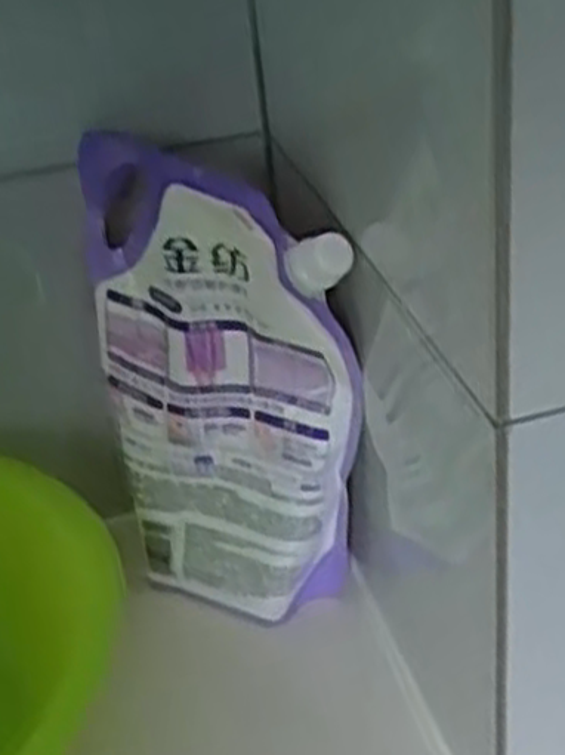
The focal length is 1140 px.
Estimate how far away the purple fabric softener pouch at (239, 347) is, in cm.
57.1
